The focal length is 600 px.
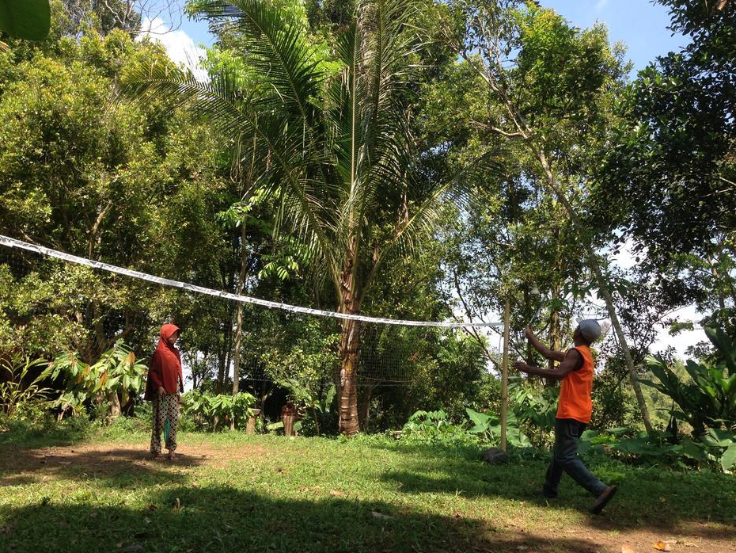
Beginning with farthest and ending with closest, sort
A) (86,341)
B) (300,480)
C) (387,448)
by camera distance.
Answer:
(86,341) > (387,448) > (300,480)

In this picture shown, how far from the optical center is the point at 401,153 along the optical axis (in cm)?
1006

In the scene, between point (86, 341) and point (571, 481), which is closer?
point (571, 481)

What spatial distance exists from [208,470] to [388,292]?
751 centimetres

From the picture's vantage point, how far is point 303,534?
12.5 feet

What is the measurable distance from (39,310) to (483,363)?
941 cm

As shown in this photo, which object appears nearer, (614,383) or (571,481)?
(571,481)

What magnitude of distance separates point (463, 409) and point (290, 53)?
8.72 metres

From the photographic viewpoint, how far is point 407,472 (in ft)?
20.9

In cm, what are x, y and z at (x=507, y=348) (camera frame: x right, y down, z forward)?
(163, 84, 701)

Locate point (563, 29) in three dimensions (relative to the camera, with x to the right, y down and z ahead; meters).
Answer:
(3.58, -4.50, 10.88)

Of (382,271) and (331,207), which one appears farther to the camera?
(382,271)

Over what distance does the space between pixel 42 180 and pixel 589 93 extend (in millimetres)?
10367

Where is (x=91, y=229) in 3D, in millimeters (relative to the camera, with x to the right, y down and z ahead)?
(-5093, -869, 11180)

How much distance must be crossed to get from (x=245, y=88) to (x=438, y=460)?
7.85 m

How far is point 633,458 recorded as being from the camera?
304 inches

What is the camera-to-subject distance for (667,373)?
763 cm

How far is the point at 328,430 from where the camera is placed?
13.5 m

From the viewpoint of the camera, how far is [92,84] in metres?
10.5

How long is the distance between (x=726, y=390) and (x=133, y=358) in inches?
355

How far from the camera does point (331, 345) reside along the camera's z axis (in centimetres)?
1201

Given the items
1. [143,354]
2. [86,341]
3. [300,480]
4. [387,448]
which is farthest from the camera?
[143,354]

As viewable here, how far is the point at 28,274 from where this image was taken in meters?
10.7
